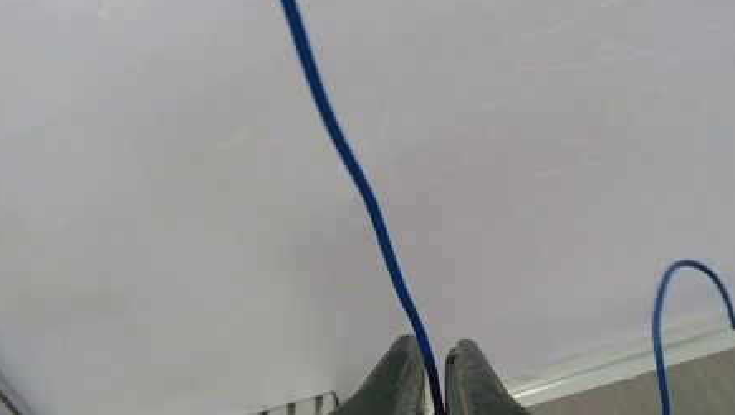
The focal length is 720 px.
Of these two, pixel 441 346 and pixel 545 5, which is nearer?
pixel 545 5

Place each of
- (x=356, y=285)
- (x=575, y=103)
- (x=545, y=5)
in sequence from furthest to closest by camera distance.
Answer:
(x=356, y=285) → (x=575, y=103) → (x=545, y=5)

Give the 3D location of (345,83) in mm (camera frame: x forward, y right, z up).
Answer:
(580, -15, 97)

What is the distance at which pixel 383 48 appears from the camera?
22.31 inches

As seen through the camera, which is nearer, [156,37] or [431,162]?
[156,37]

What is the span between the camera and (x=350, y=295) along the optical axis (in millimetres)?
676

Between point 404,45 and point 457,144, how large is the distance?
95mm

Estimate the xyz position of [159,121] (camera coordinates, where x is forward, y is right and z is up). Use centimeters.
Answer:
(59.1, -16.1, 6.6)

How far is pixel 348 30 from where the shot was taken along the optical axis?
0.560 meters

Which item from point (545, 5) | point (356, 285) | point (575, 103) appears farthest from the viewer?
point (356, 285)

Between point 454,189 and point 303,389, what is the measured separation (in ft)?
0.872

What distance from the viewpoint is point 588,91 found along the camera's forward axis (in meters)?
0.585

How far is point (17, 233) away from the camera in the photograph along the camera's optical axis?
0.637m

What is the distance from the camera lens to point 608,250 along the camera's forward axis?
2.159 feet

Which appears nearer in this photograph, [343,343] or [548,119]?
[548,119]

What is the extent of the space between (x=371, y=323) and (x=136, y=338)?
0.220 metres

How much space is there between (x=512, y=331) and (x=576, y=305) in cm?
6.9

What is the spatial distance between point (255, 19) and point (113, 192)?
0.191m

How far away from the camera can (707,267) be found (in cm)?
67.1

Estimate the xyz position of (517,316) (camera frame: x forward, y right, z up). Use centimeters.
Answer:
(69.2, 14.9, -10.8)

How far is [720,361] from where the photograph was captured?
58.7cm

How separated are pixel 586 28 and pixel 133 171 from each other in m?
0.382

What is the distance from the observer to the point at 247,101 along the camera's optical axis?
586mm
